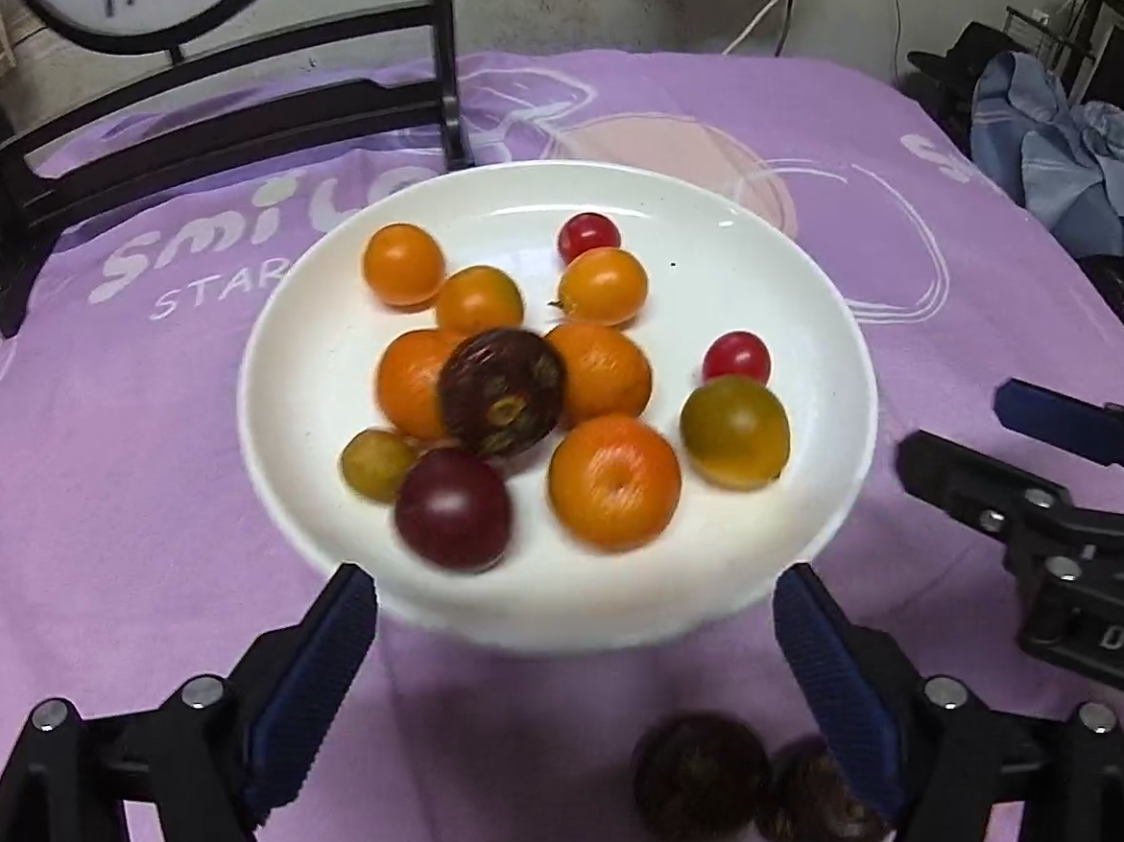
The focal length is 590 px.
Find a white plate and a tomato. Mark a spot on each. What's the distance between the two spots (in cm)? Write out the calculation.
White plate: pixel (723, 270), depth ≈ 28.8 cm
Tomato: pixel (589, 231), depth ≈ 26.7 cm
Gap across the image ≈ 7.0 cm
Depth gap = 28.8 − 26.7 = 2.1 cm
Distance = √(gap across the image² + depth gap²) = √(7.0² + 2.1²) = 7.3 cm
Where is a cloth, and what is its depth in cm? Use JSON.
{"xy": [1038, 162], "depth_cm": 67.1}
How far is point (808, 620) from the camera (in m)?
0.099
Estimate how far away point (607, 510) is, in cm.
18.0
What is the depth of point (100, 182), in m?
0.290
